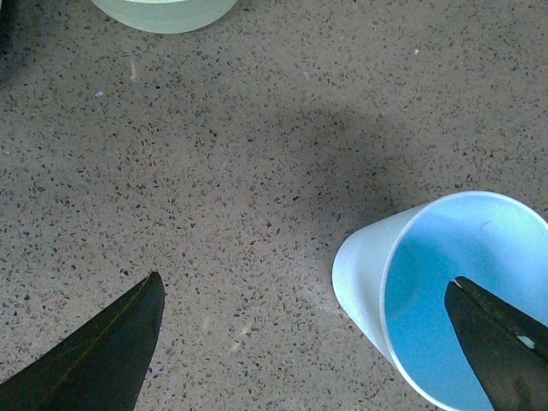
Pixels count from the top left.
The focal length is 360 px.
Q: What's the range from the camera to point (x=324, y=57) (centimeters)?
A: 21.4 cm
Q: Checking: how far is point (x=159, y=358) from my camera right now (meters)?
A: 0.178 m
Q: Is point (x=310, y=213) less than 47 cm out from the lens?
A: Yes
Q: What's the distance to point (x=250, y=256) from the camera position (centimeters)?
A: 19.2 cm
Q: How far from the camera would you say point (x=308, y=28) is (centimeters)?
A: 21.5 cm
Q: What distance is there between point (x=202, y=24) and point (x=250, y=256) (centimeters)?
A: 12.9 cm
